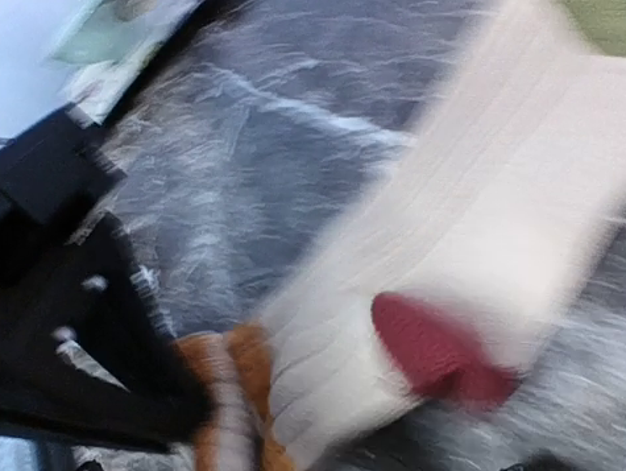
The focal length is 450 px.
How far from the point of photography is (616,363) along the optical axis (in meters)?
0.09

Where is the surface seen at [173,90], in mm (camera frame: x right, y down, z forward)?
(-92, -97, 279)

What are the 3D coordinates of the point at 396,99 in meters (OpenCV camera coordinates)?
(0.032, -0.053, 0.168)

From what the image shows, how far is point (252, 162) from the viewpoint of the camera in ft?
0.65

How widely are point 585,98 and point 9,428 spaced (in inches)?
8.05

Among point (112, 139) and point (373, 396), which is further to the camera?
point (112, 139)

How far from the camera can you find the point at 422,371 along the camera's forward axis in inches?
4.23

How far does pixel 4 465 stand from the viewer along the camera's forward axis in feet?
0.73

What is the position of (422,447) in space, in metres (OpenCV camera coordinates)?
(0.030, 0.057, 0.110)

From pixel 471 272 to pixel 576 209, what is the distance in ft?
0.12

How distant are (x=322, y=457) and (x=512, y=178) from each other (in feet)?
0.33

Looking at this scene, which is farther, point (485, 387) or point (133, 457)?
point (133, 457)

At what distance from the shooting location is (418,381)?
0.355 feet

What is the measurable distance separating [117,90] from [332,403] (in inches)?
11.83

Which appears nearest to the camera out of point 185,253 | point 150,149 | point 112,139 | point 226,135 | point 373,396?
point 373,396

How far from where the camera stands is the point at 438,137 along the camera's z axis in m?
0.15

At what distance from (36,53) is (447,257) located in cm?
59.2

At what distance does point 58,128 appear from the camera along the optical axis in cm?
11.4

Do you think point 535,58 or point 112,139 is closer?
point 535,58

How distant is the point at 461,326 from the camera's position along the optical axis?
0.380ft

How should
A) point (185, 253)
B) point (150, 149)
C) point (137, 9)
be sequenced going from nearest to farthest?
point (185, 253) < point (150, 149) < point (137, 9)

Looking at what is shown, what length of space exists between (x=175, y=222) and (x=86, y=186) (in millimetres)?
98

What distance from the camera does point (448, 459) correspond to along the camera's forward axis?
104 millimetres
